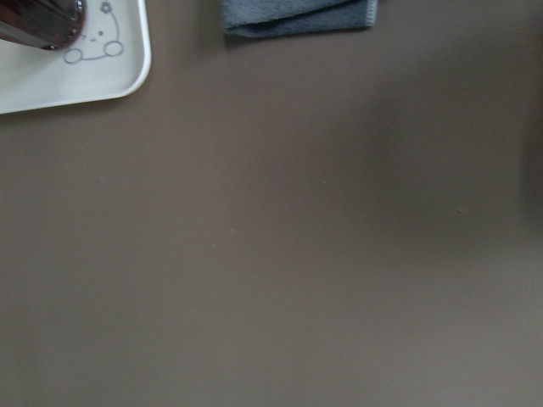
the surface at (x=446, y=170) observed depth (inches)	12
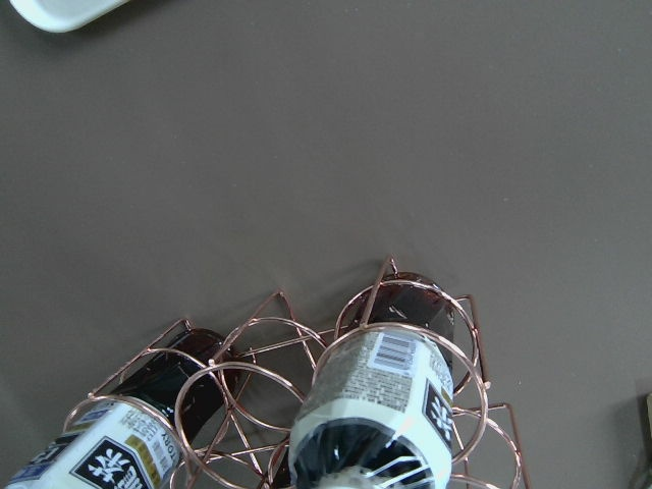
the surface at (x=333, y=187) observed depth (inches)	13
